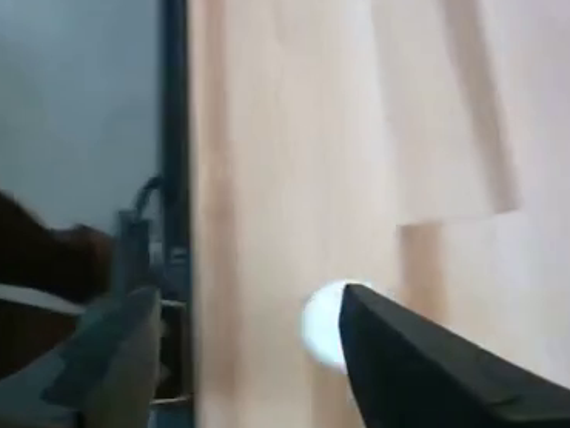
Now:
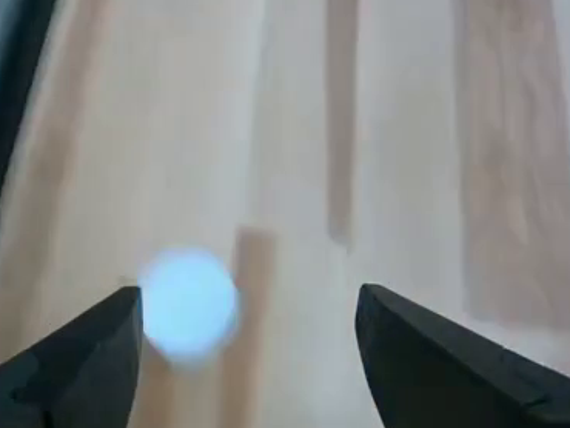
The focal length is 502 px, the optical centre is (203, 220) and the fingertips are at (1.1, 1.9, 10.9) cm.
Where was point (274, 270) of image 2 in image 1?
[443, 257]
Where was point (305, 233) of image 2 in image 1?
[466, 212]
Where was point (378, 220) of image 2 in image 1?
[545, 174]
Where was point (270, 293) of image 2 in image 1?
[443, 280]
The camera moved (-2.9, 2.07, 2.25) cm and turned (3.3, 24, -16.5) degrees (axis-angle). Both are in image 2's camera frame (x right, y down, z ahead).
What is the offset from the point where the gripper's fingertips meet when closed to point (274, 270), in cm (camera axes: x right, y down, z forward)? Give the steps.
In image 1: (443, 257)
Lens distortion: small
Without the rotation = (443, 257) rotated by (-3.3, -24, 16.5) degrees = (198, 314)
Disparity in x = 198 - 274 = -76 px
Pixels from centre = 198 - 203 = -5 px
Depth = (focal length * move right - pixels from centre * move ahead) / disparity = (502 * (-2.9) - (-5) * 2.25) / (-76) = (-1455.8 - (-11.25)) / (-76) = -1444.55 / (-76) = 19.0 cm
Right of the camera = (x - centre x) * depth / focal length = (274 - 203) * 19.0 / 502 = 2.7 cm
Down from the camera = (y - centre y) * depth / focal length = (270 - 220) * 19.0 / 502 = 1.9 cm
From the fingertips = (right, down, depth) - fingertips = (2.7, 1.9, 19.0) - (1.1, 1.9, 10.9) = (1.6, 0.0, 8.1) cm
If I closed now, would that point be between the fingertips? no
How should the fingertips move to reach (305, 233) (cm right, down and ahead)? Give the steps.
In image 1: (466, 212)
Lens distortion: small
Without the rotation = (466, 212) rotated by (-3.3, -24, 16.5) degrees = (227, 279)
Disparity in x = 227 - 305 = -78 px
Pixels from centre = 227 - 203 = 24 px
Depth = (focal length * move right - pixels from centre * move ahead) / disparity = (502 * (-2.9) - 24 * 2.25) / (-78) = (-1455.8 - 54) / (-78) = -1509.8 / (-78) = 19.4 cm
Right of the camera = (x - centre x) * depth / focal length = (305 - 203) * 19.4 / 502 = 3.9 cm
Down from the camera = (y - centre y) * depth / focal length = (233 - 220) * 19.4 / 502 = 0.5 cm
From the fingertips = (right, down, depth) - fingertips = (3.9, 0.5, 19.4) - (1.1, 1.9, 10.9) = (2.8, -1.4, 8.5) cm
If I closed now, would that point be between the fingertips? no
